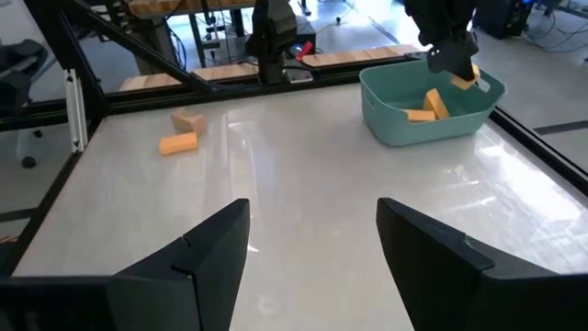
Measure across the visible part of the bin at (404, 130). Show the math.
Physical size ≈ 21.6 cm
Edges: (362, 109), (502, 83)
Size in the image = √((502 - 362)² + (109 - 83)²) = 142 px
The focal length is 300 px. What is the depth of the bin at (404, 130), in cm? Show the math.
Distance = focal length · physical size / size in the image = 300 · 21.6 / 142 = 45.6 cm
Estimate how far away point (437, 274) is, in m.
0.073
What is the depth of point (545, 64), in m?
2.451
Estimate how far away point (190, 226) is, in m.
0.381
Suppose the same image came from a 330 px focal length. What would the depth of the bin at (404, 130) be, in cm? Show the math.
Distance = focal length · physical size / size in the image = 330 · 21.6 / 142 = 50.2 cm
